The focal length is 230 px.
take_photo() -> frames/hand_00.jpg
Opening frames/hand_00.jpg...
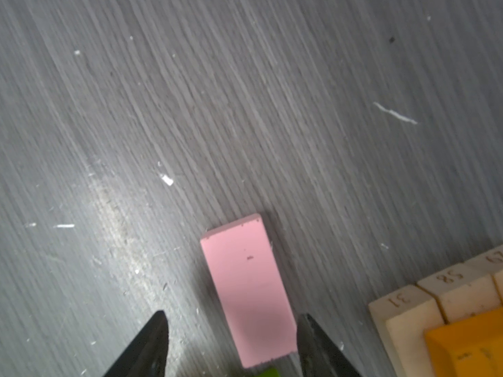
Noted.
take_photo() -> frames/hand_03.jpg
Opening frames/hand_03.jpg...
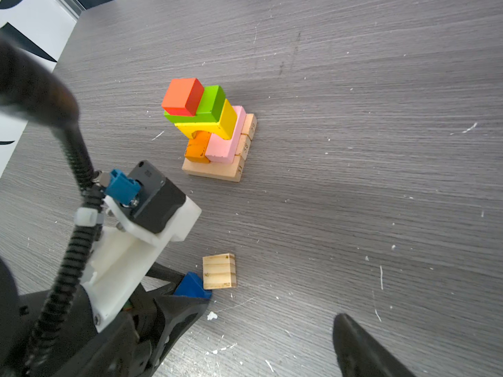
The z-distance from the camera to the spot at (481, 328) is 0.163m.
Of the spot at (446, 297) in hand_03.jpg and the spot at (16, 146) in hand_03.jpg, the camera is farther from the spot at (16, 146) in hand_03.jpg.
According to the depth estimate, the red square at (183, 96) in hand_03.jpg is 0.207m from the camera.
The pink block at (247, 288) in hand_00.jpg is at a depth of 0.102m.
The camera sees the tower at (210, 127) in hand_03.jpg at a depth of 0.233m.
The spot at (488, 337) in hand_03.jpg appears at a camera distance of 0.161m.
